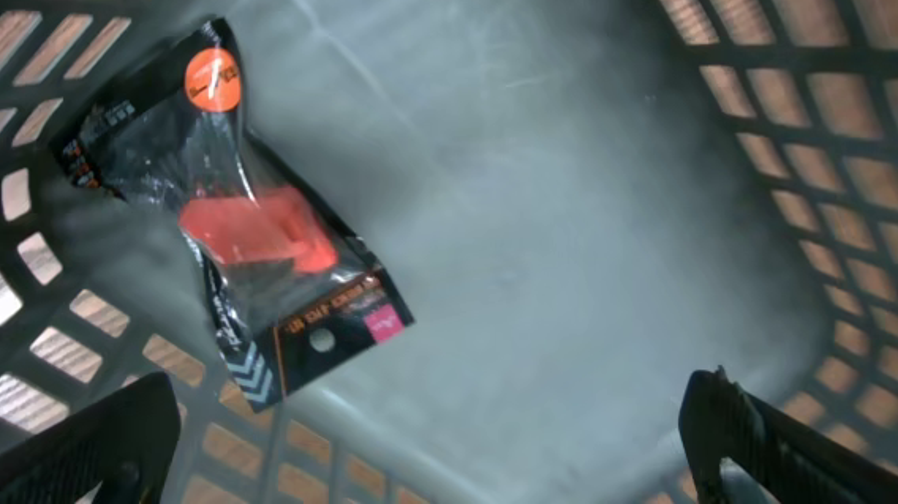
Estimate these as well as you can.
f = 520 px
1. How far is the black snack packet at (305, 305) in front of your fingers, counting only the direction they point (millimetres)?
Estimated 113 mm.
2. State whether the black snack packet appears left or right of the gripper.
Left, no doubt.
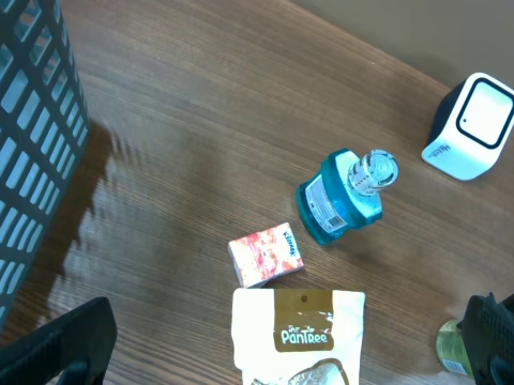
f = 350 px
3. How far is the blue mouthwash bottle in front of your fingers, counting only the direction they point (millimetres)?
Estimated 215 mm.
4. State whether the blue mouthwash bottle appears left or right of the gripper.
Right, no doubt.
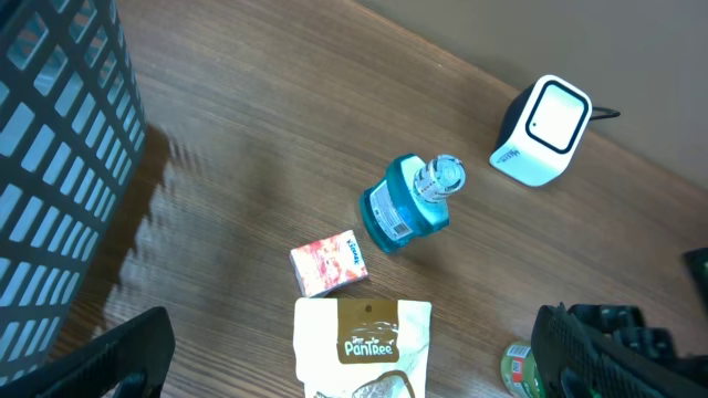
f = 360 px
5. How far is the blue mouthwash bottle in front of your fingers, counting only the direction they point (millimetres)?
Estimated 215 mm.
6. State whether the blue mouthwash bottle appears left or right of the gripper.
Right, no doubt.
